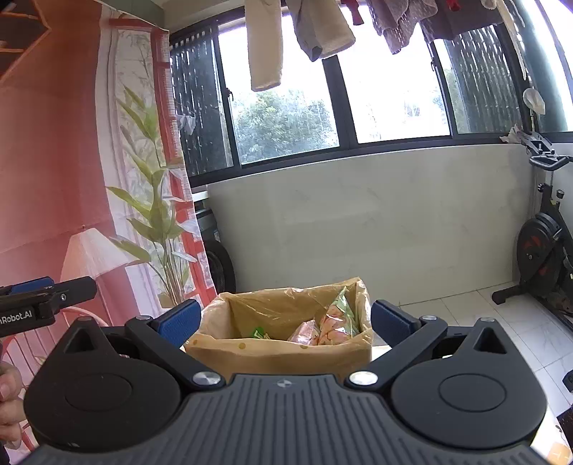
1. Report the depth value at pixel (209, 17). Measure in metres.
1.43m.
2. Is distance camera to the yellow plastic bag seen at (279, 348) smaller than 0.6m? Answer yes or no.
Yes.
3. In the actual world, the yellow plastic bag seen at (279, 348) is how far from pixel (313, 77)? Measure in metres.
1.68m.
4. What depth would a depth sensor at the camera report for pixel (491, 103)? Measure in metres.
1.33m.
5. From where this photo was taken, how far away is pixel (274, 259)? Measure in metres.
1.67m.
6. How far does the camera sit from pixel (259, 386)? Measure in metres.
0.05m.
